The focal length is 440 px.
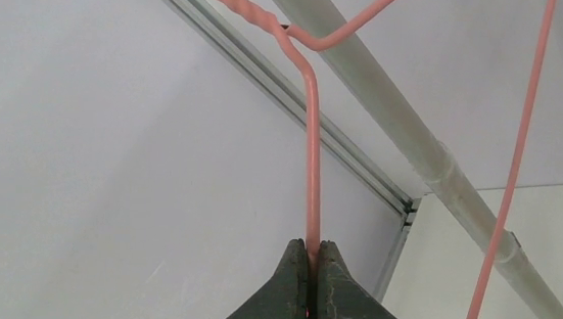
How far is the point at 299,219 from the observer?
0.72 metres

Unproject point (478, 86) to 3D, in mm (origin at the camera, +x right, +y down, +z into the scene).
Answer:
(241, -89, 525)

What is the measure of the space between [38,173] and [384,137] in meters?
0.49

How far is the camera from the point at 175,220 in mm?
611

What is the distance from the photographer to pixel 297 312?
0.277ft

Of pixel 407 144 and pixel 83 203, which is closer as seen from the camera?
pixel 407 144

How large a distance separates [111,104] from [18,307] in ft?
0.86

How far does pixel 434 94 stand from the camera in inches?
22.55

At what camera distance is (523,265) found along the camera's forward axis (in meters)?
0.32

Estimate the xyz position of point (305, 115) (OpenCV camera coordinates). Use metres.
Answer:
(0.040, -0.071, 0.720)

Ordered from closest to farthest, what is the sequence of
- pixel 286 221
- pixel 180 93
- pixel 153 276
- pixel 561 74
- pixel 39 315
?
pixel 561 74 < pixel 39 315 < pixel 153 276 < pixel 180 93 < pixel 286 221

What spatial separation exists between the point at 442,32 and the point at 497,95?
0.11 metres

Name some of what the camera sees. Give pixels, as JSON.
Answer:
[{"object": "pink hanger", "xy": [312, 152]}]

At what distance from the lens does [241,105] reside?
683 mm

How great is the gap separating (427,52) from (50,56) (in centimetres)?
45.0

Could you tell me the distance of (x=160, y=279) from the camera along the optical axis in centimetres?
59.2

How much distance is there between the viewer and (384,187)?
0.80 metres

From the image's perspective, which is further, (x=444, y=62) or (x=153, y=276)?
(x=153, y=276)
